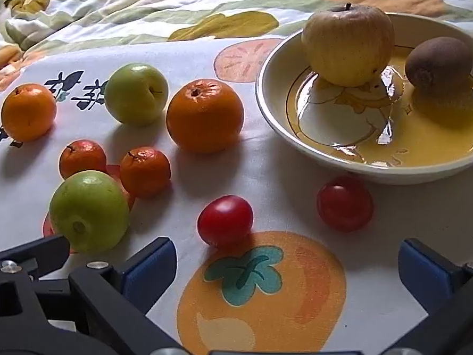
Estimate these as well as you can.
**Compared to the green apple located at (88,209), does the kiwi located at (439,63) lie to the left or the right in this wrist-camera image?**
Right

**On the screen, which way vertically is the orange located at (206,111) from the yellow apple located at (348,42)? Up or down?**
Down

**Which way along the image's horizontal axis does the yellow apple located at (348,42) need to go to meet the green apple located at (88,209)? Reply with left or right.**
Left

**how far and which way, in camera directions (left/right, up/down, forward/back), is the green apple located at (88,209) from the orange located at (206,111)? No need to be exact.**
63 millimeters left, 62 millimeters down and 55 millimeters back

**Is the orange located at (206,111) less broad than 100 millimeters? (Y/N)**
Y

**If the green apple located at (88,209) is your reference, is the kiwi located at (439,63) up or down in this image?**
Up

